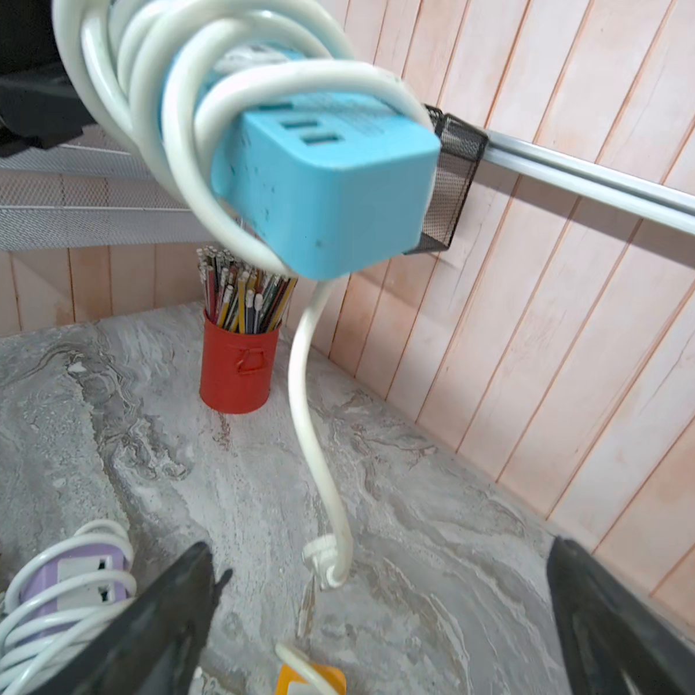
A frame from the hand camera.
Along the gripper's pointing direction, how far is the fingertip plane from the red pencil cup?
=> Depth-wise, along the approach, the red pencil cup lies in front of the fingers by 356 mm.
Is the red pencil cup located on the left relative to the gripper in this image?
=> Yes.
